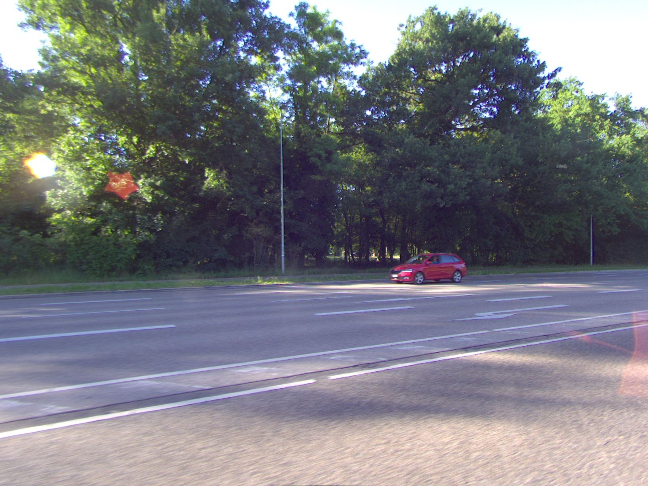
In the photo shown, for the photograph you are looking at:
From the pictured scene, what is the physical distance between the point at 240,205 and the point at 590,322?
2124 cm

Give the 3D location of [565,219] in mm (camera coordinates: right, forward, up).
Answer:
(22501, 37061, 2079)

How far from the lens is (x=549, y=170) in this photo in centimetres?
2291

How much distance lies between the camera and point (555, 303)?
11.0 meters

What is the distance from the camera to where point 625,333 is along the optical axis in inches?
284

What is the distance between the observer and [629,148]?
36944mm

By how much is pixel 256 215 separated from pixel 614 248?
38.0 m

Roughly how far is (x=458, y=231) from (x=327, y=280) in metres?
16.4

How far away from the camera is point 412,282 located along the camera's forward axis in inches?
736

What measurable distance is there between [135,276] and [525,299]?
18164mm

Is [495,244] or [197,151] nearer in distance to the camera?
[197,151]

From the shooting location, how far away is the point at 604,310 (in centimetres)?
996

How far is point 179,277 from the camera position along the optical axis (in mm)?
21264

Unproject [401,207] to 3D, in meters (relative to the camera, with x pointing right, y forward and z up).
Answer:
(9.31, 48.04, 4.15)

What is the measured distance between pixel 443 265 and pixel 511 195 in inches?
434

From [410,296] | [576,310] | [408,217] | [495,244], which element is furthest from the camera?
[408,217]

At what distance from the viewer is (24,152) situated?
26546 millimetres

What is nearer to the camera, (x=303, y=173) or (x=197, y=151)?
(x=197, y=151)

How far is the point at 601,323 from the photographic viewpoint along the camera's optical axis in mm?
8153

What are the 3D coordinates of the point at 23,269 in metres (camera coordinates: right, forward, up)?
(-14.60, 19.40, -1.21)

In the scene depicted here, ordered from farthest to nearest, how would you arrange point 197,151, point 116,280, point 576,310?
point 197,151
point 116,280
point 576,310

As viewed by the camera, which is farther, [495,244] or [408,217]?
[408,217]

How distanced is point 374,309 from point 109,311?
253 inches
